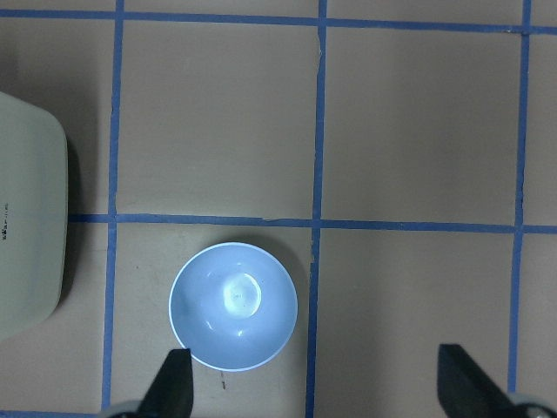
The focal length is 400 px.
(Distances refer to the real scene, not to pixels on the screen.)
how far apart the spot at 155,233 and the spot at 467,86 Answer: 0.410 m
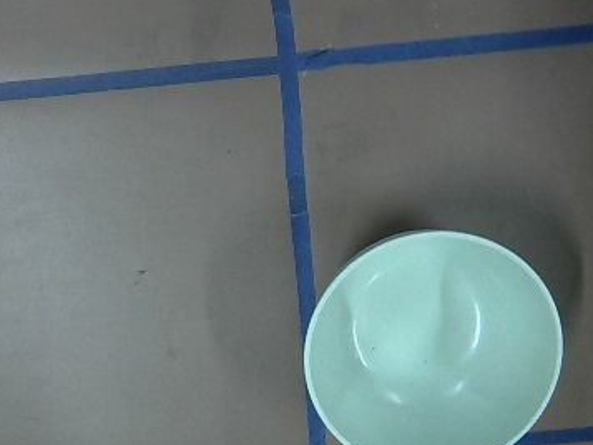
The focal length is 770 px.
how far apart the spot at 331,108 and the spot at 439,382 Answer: 0.173 m
